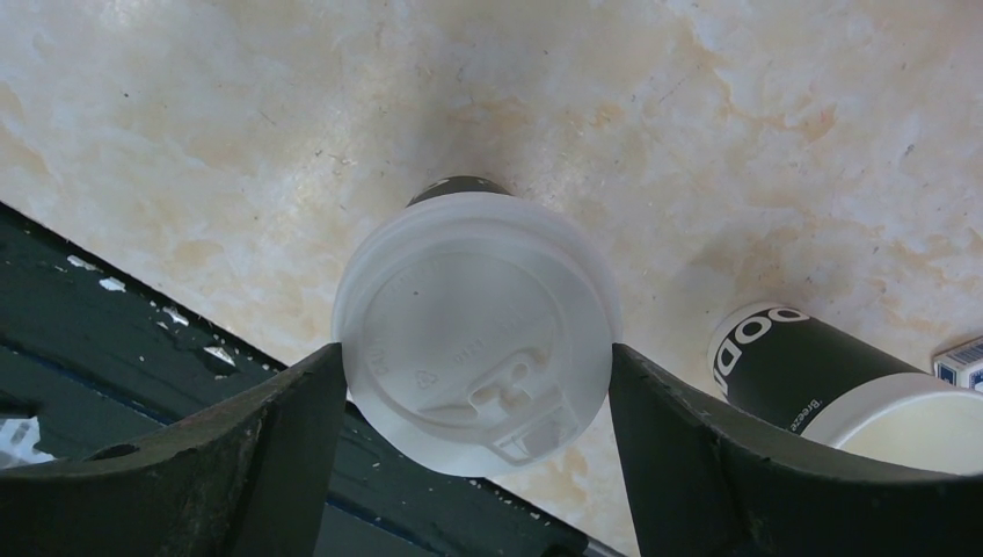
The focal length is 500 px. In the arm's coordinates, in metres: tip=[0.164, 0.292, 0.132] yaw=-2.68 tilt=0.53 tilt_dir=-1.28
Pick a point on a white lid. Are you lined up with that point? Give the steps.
White lid: at (475, 322)
Spot straight below the gripper: (478, 351)
Error right in the image ≈ -0.001 m
Error up in the image ≈ 0.011 m
Image right, in the arm's axes = (cos(yaw), sin(yaw)) = (cos(-2.68), sin(-2.68)) = (-0.895, -0.445)
Image up, in the arm's axes = (-sin(yaw), cos(yaw)) = (0.445, -0.895)
Move = error right · image right + error up · image up = -0.001 · (-0.895, -0.445) + 0.011 · (0.445, -0.895) = (0.006, -0.009) m
New position = tip + move = (0.164, 0.292) + (0.006, -0.009) = (0.170, 0.283) m
Distance to move = √(0.006² + (-0.009)²) = 0.011 m
Lined up (within 0.02 m)? 0.011 < 0.02, so yes
